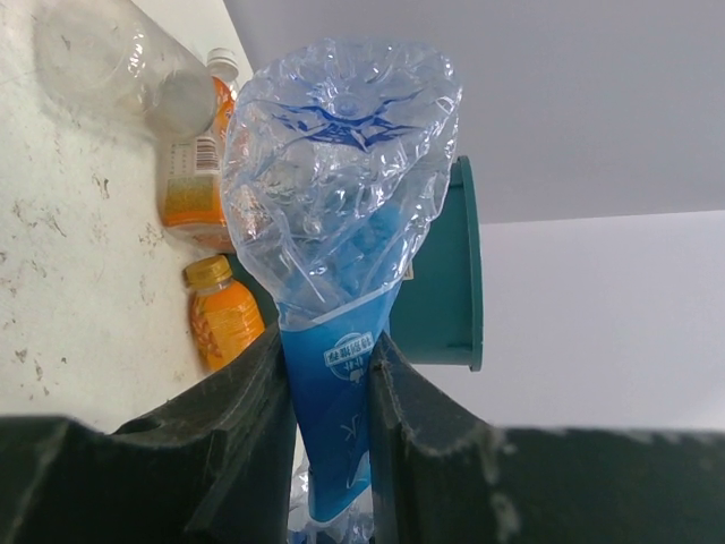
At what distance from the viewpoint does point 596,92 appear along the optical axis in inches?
28.13

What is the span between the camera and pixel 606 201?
941 millimetres

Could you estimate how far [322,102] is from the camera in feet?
0.386

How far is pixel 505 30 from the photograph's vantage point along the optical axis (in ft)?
2.068

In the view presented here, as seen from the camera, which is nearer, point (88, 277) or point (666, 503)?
point (666, 503)

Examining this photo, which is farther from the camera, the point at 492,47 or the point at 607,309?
the point at 607,309

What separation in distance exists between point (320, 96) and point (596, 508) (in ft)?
0.353

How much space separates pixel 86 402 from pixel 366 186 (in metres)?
0.297

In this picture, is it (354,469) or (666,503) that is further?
(354,469)

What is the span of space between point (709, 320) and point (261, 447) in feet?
3.328

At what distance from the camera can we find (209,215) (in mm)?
411

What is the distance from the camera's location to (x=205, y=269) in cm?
44.8

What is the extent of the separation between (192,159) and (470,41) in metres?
0.423

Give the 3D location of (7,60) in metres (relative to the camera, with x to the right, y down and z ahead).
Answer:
(-0.204, -0.122, 0.273)

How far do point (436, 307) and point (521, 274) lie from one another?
539 millimetres

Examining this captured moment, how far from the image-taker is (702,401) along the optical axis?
82.2 cm

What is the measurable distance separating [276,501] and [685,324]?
38.36 inches

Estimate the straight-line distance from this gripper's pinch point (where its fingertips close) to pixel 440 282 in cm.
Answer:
32.7

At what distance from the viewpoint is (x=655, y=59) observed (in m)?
0.666

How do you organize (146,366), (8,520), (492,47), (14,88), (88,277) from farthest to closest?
1. (492,47)
2. (146,366)
3. (88,277)
4. (14,88)
5. (8,520)

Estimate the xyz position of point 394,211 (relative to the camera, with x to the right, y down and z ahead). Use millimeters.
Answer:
(7, -14, 116)

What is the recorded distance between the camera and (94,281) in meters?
0.334

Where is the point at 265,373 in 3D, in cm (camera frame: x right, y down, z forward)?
(-2.0, 2.1, 10.0)

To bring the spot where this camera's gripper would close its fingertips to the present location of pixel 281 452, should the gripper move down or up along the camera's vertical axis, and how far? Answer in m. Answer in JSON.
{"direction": "down", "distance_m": 0.024}

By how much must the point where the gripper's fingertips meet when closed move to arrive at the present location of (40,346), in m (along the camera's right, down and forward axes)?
(-0.182, 0.025, 0.134)

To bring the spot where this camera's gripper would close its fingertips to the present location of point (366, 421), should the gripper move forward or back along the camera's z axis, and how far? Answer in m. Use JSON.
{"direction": "back", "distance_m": 0.024}

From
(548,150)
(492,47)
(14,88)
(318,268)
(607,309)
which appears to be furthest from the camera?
(607,309)
